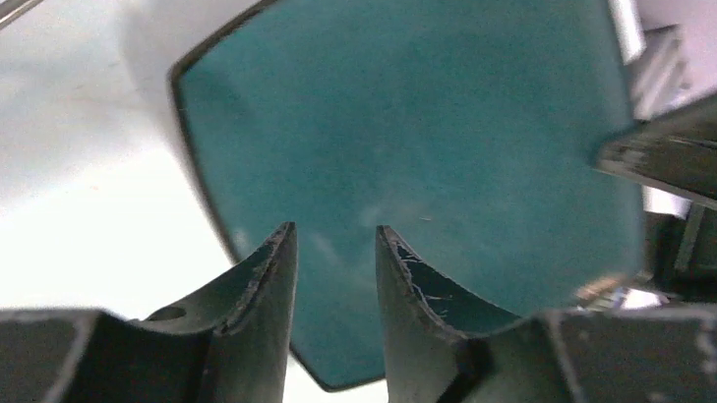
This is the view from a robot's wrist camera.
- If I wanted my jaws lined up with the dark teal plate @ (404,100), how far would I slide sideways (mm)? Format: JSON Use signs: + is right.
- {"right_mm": 30}
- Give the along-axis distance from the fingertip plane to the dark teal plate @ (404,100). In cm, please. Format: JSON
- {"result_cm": 5.9}
